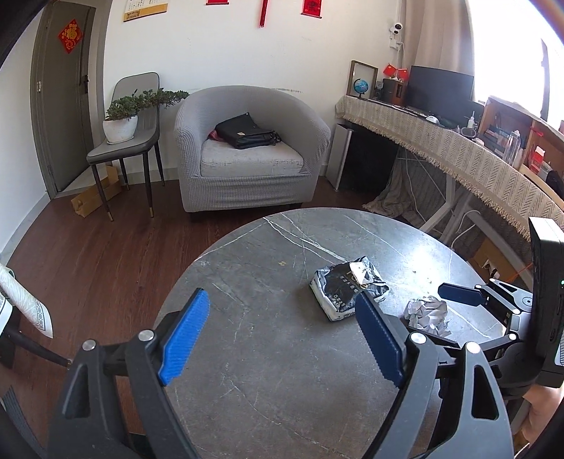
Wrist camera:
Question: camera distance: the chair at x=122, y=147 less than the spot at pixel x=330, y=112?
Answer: yes

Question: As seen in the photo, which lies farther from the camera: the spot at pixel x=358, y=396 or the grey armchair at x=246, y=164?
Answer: grey armchair at x=246, y=164

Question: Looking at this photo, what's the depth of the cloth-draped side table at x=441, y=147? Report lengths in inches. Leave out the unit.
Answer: 27.9

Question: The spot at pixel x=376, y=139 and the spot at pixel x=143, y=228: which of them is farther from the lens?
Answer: spot at pixel x=376, y=139

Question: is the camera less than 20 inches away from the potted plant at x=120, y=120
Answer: no

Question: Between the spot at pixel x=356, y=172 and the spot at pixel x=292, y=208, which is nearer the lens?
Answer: spot at pixel x=292, y=208

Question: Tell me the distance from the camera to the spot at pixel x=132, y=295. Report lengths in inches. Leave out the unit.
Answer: 27.6

